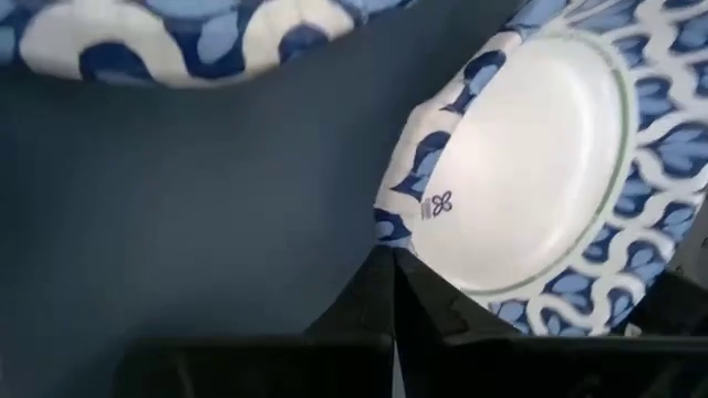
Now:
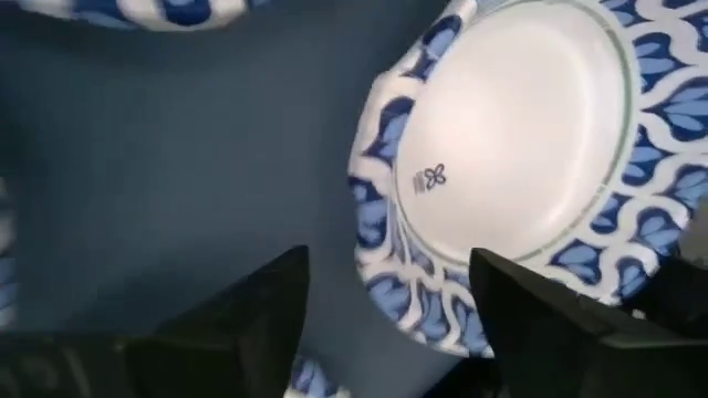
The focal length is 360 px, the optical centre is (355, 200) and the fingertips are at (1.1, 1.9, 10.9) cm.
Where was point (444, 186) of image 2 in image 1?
[449, 213]
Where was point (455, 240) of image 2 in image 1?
[455, 265]
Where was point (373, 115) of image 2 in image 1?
[409, 148]
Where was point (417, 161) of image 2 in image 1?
[431, 190]
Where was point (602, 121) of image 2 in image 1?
[599, 152]
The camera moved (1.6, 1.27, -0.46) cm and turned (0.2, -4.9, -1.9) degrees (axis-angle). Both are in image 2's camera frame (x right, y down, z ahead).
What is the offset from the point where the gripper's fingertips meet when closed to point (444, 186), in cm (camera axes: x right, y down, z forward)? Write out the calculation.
Same point in image 1: (449, 213)
Lens distortion: small
With the camera's turn undone = (449, 213) rotated by (-0.2, 4.9, 1.9) degrees = (482, 218)
Shift in x = 482 − 444 = 38 px
Pixels from centre = 482 − 355 = 127 px
Depth = (focal length × move right − pixels from centre × move ahead) / shift = (360 × 1.6 − 127 × (-0.46)) / 38 = (576 − (-58.42)) / 38 = 634.42 / 38 = 16.7 cm
Right of the camera = (x − centre x) × depth / focal length = (444 − 355) × 16.7 / 360 = 4.1 cm
Down from the camera = (y − centre y) × depth / focal length = (186 − 200) × 16.7 / 360 = -0.6 cm
From the fingertips = (right, down, depth) − fingertips = (4.1, -0.6, 16.7) − (1.1, 1.9, 10.9) = (3.0, -2.5, 5.8) cm
Would closing now pinch that exact spot? no
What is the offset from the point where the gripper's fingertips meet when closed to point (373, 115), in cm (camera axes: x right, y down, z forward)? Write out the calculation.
Same point in image 1: (409, 148)
Lens distortion: small
With the camera's turn undone = (409, 148) rotated by (-0.2, 4.9, 1.9) degrees = (443, 151)
Shift in x = 443 − 373 = 70 px
Pixels from centre = 443 − 355 = 88 px
Depth = (focal length × move right − pixels from centre × move ahead) / shift = (360 × 1.6 − 88 × (-0.46)) / 70 = (576 − (-40.48)) / 70 = 616.48 / 70 = 8.8 cm
Right of the camera = (x − centre x) × depth / focal length = (373 − 355) × 8.8 / 360 = 0.4 cm
Down from the camera = (y − centre y) × depth / focal length = (115 − 200) × 8.8 / 360 = -2.1 cm
From the fingertips = (right, down, depth) − fingertips = (0.4, -2.1, 8.8) − (1.1, 1.9, 10.9) = (-0.7, -4.0, -2.1) cm
Would closing now pinch that exact spot? no
